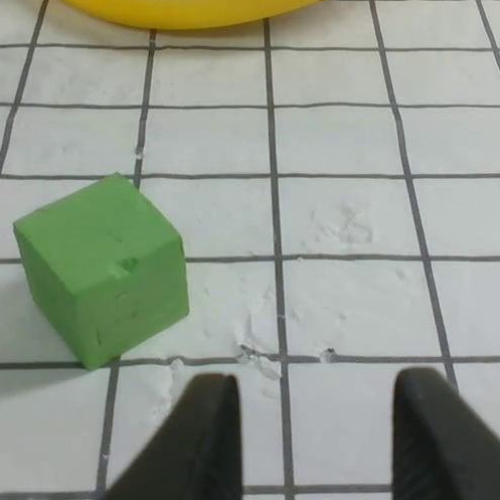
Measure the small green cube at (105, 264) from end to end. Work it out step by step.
Actual size ≈ 4.6 cm
Opposite edges: (65, 197), (148, 337)
Size in pixels = √((148 − 65)² + (337 − 197)²) = 163 px
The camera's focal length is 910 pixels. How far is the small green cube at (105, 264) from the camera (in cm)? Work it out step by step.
Depth = focal length × actual size ÷ size in pixels = 910 × 4.6 ÷ 163 = 25.7 cm
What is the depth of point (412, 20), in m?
0.398
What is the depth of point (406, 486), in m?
0.106
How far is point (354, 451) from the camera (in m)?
0.241
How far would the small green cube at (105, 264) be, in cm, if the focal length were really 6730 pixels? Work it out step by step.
Depth = focal length × actual size ÷ size in pixels = 6730 × 4.6 ÷ 163 = 189.9 cm
